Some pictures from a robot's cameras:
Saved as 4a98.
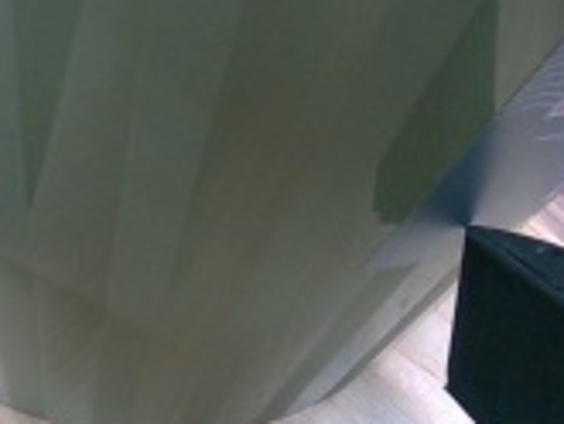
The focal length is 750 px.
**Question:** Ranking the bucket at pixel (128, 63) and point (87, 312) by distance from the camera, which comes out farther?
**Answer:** point (87, 312)

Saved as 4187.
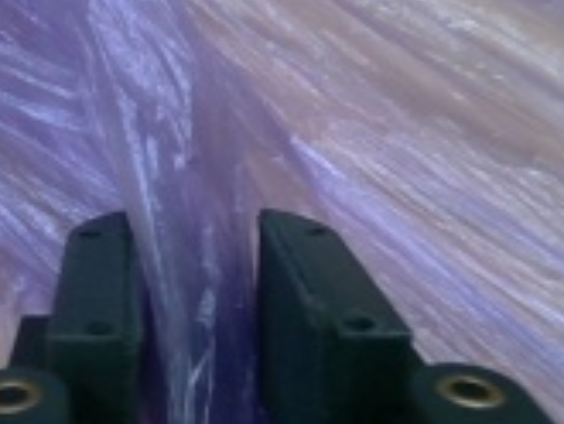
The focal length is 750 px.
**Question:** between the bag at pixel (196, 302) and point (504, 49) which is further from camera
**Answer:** point (504, 49)

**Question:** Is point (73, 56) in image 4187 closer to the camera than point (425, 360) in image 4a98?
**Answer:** Yes.

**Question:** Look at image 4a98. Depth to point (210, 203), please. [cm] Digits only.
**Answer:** 9.5

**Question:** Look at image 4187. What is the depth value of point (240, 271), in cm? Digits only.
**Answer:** 9.5

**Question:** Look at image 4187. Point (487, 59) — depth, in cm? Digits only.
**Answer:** 15.2

